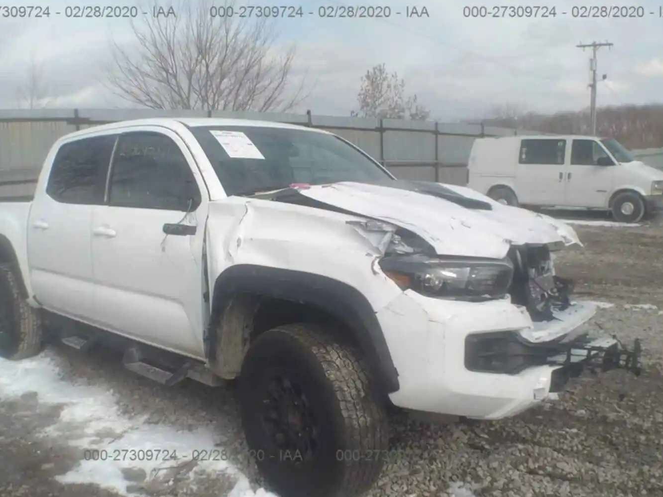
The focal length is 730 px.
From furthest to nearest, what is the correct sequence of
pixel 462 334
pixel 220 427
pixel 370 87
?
pixel 370 87 > pixel 220 427 > pixel 462 334

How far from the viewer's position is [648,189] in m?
14.3

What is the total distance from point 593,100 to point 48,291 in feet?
129

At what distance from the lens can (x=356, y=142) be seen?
50.4 ft

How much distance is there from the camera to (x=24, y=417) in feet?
14.9

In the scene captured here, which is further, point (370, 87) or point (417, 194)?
point (370, 87)

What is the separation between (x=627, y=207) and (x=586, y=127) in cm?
3240

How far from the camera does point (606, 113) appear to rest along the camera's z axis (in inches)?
1763

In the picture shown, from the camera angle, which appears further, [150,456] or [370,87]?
[370,87]

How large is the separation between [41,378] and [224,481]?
7.42 ft

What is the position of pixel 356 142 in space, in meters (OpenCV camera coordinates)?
(0.53, -2.23, 15.36)

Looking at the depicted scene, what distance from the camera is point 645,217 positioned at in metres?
14.7

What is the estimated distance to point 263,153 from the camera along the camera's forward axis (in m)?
4.07

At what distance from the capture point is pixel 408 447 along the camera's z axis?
152 inches

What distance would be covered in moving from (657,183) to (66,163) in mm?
12390

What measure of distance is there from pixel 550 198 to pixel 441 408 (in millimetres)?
13420

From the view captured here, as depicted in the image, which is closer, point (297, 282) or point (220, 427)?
point (297, 282)

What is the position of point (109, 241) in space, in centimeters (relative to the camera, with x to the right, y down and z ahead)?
(-130, -4, 425)

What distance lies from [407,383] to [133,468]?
1748 mm

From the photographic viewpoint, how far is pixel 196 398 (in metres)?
4.74

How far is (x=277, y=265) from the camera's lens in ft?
10.6

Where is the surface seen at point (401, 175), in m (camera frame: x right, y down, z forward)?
(1.63, -1.73, 17.16)

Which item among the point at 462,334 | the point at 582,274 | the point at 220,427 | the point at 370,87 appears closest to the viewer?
the point at 462,334
